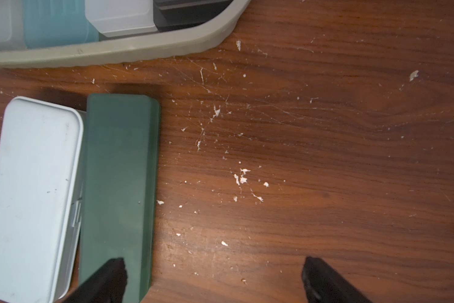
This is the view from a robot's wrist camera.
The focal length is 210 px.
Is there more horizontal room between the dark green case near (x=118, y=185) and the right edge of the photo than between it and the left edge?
yes
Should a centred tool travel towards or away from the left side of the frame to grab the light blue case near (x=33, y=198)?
towards
